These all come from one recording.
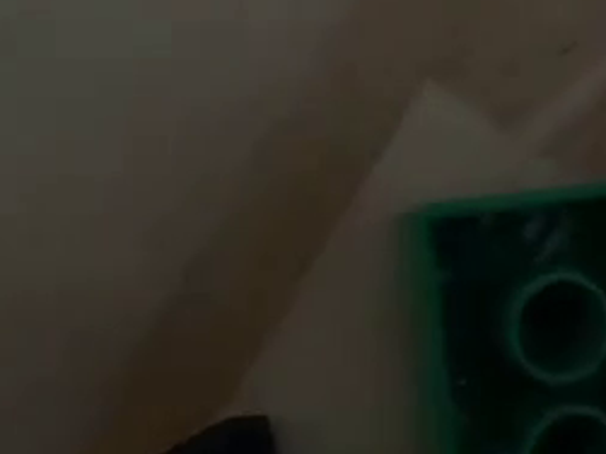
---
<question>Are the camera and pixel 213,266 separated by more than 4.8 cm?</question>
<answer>Yep</answer>
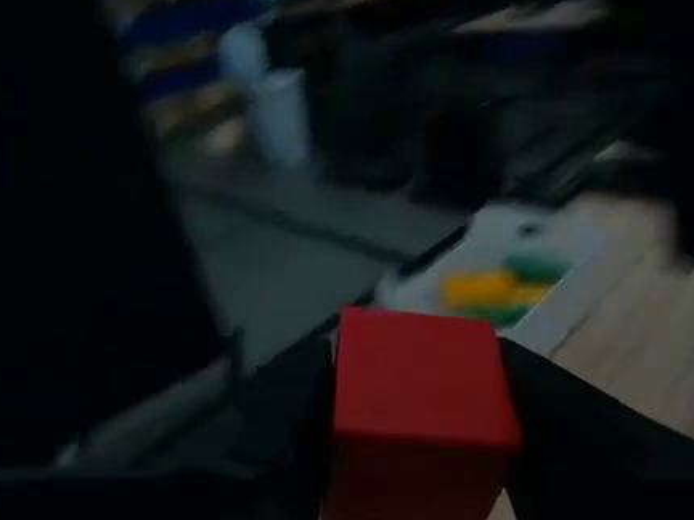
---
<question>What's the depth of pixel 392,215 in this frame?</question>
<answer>287.0 cm</answer>
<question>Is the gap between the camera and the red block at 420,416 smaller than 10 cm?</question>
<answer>Yep</answer>
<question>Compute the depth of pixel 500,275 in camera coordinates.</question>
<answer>52.5 cm</answer>
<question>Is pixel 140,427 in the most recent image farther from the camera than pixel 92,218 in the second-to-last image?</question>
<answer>Yep</answer>
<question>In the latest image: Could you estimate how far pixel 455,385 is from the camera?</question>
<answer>8.4 cm</answer>
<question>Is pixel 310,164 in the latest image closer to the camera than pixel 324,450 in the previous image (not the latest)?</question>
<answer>Nope</answer>
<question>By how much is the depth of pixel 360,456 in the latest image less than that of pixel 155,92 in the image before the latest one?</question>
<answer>2.6 cm</answer>
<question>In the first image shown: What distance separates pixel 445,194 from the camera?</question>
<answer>10.5 cm</answer>
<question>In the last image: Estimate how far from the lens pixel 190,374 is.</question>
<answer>185.0 cm</answer>
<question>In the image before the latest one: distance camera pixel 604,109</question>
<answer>10.5 cm</answer>
